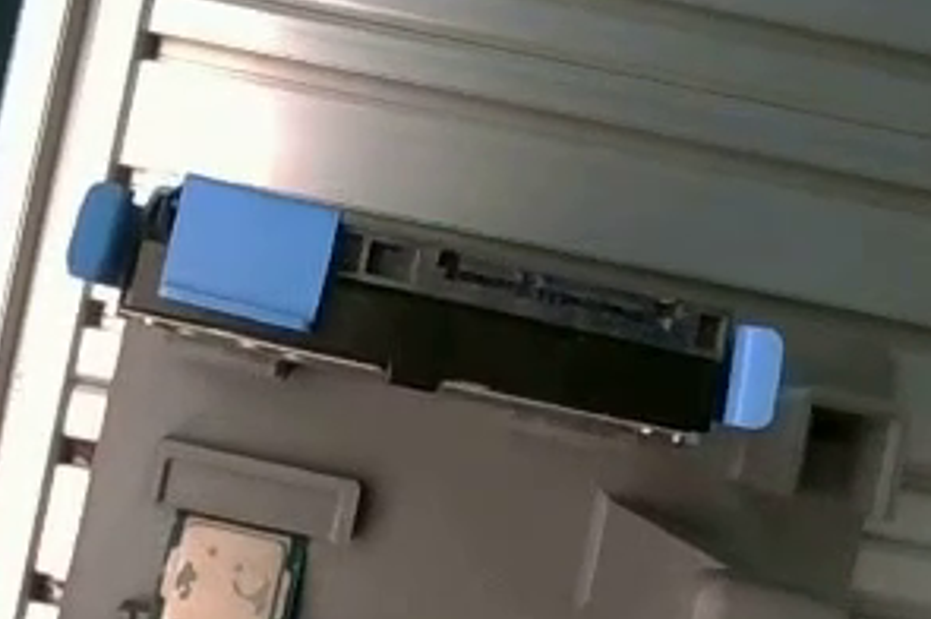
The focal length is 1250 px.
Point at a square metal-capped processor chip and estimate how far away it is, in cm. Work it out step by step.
Location: (228, 576)
Edge pixels: (162, 572), (292, 599)
Span in the image = √((292 - 162)² + (599 - 572)²) = 133 px
True span ≈ 3.6 cm
Distance from the camera = focal length · true span / span in the image = 1250 · 3.6 / 133 = 33.8 cm
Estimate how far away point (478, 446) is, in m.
0.354
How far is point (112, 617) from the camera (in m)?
0.348
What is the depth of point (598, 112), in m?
0.367
